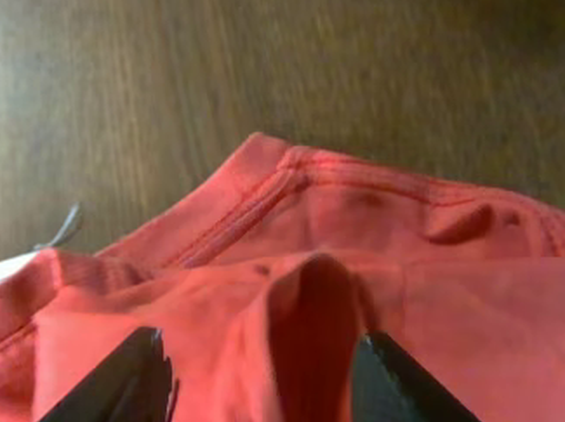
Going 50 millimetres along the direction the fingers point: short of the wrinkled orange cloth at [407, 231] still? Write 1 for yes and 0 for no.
1
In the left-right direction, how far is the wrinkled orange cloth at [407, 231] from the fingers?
right: 46 millimetres
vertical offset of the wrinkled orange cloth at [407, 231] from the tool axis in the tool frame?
down: 25 millimetres
